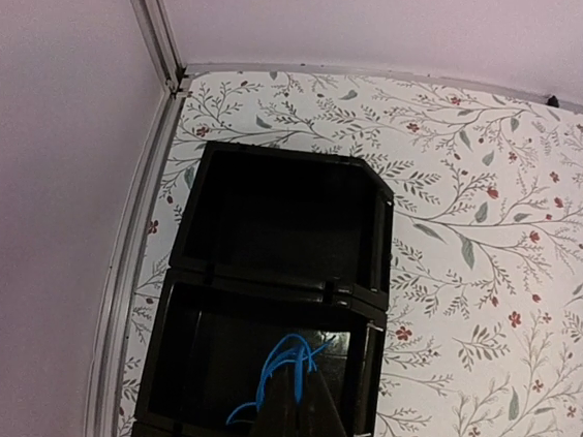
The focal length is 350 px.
Operator: camera to the spot at pixel (96, 203) distance pls
Use meters. A rough figure will do.
Robot: 0.35 m.
Operator: The spot at pixel (404, 408) and the spot at pixel (302, 97): which of them is farther from the lens?
Robot: The spot at pixel (302, 97).
Operator: How much more remote from the camera is the spot at pixel (528, 73) than the spot at pixel (360, 162)? Use meters. A rough figure will do.
Robot: 0.14 m.
